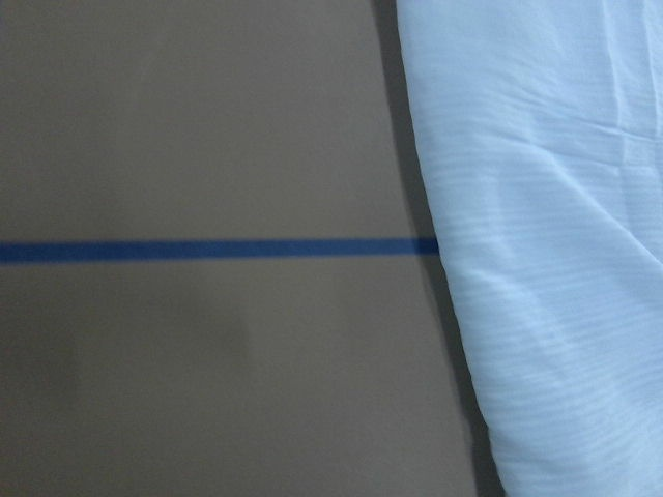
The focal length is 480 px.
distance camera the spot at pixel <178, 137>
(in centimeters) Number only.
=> 24.4
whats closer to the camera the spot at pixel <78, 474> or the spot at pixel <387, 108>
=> spot at pixel <78, 474>
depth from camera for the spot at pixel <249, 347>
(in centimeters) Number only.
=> 23.6
